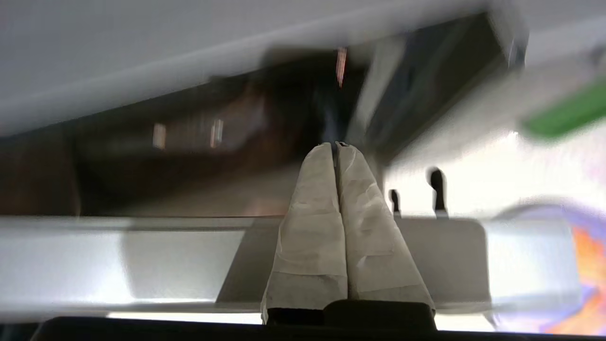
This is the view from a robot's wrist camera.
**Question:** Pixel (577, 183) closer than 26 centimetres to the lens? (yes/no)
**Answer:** No

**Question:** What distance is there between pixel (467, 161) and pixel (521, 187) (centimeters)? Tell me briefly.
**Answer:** The Euclidean distance from pixel (467, 161) to pixel (521, 187) measures 7.1 centimetres.

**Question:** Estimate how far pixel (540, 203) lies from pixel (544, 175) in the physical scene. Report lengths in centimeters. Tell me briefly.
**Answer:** Pixel (540, 203) lies at a distance from pixel (544, 175) of about 3.4 centimetres.

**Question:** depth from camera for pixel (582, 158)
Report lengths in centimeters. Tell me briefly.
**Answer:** From where the picture was taken, pixel (582, 158) is about 36.5 centimetres away.

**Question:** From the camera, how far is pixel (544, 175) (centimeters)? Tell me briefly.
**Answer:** The depth of pixel (544, 175) is 36.4 centimetres.

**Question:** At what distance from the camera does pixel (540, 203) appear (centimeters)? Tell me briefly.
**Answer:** Pixel (540, 203) lies at roughly 36.1 centimetres from the camera.

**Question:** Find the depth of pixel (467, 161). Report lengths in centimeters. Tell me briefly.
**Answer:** In camera coordinates, pixel (467, 161) has a depth of 37.1 centimetres.

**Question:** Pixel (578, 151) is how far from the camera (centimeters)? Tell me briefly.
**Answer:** The camera is separated from pixel (578, 151) by 36.6 centimetres.

